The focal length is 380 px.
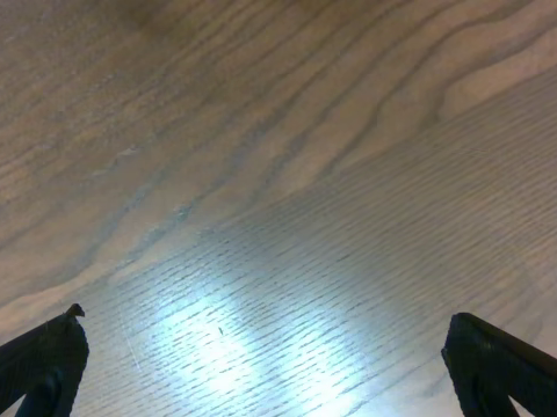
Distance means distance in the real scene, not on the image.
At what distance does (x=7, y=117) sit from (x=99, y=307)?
0.12 m

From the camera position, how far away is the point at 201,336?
0.24 metres

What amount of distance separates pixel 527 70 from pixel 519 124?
31 millimetres

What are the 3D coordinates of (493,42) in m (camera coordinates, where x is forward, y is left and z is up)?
(0.215, -0.121, 0.094)

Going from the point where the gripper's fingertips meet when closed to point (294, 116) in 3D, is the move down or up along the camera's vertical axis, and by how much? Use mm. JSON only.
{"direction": "up", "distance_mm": 87}

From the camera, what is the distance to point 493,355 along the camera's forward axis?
2.98 inches

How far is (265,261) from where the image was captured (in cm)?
23.4

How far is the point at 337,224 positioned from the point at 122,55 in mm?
155

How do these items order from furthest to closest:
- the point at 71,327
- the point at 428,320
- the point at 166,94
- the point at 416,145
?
the point at 428,320 → the point at 416,145 → the point at 166,94 → the point at 71,327

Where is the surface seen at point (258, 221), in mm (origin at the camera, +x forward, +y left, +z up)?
(227, 13, -8)

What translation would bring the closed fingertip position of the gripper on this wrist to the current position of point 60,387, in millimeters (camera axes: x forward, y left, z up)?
(-10, 46, -7)

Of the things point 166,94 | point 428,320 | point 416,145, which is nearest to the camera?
point 166,94

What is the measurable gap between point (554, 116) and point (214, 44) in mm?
204

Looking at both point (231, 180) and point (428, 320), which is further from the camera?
point (428, 320)

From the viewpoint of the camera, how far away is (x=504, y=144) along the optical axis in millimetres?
231

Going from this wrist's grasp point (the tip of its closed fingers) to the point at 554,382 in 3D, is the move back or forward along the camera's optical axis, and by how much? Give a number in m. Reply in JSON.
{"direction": "back", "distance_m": 0.031}

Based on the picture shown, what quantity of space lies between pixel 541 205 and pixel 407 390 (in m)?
0.15

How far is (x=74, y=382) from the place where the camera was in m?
0.09

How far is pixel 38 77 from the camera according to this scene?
196 mm

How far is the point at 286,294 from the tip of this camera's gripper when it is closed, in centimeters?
14.8

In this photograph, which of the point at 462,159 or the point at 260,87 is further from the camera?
the point at 462,159

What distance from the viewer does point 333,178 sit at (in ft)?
0.74

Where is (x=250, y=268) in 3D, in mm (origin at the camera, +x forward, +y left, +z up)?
(234, 18, -37)

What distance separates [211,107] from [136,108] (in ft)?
0.14

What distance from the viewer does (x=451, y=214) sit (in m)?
0.24

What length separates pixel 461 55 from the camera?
215 mm

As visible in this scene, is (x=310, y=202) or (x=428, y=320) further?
(x=428, y=320)
